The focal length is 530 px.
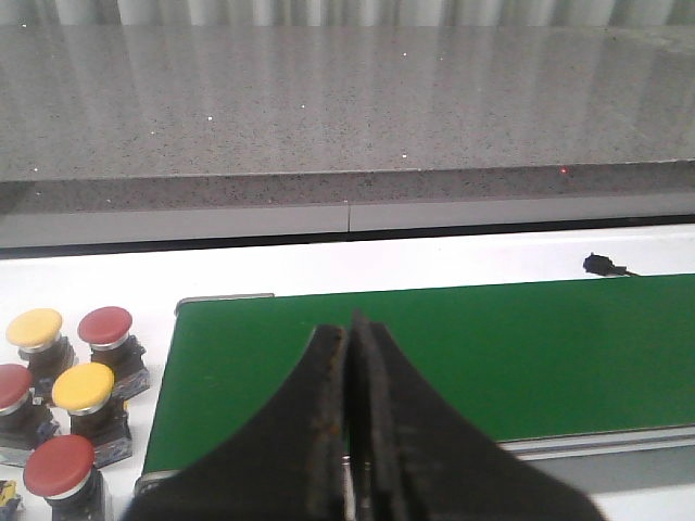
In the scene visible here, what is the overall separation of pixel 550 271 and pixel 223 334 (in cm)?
36.8

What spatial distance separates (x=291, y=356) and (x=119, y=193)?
29.2cm

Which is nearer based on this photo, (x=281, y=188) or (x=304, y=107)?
(x=281, y=188)

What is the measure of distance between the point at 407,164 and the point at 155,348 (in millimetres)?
319

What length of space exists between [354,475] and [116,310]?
369 mm

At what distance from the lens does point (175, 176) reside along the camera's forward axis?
55.7 cm

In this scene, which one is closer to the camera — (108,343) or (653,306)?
(108,343)

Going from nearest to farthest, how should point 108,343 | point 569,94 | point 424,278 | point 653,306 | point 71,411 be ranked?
1. point 71,411
2. point 108,343
3. point 653,306
4. point 424,278
5. point 569,94

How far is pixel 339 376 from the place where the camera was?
0.094 m

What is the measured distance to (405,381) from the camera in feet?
0.298

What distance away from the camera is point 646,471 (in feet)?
1.225

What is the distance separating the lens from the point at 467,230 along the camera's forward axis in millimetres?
650

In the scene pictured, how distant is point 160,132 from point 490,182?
1.286ft

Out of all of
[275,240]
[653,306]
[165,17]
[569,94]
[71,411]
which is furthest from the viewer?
[165,17]

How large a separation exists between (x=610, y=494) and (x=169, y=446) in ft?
1.007

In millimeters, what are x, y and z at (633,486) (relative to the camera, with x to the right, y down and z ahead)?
(204, 179, 384)

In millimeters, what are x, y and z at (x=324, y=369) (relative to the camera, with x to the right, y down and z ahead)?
(-4, 24, 96)

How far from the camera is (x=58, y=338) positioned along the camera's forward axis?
0.419 m

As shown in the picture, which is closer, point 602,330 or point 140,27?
point 602,330

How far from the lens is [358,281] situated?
571mm

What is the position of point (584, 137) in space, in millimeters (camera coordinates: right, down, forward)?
(287, -120, 651)

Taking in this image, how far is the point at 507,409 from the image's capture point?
1.176 feet

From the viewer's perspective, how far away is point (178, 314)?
0.429m
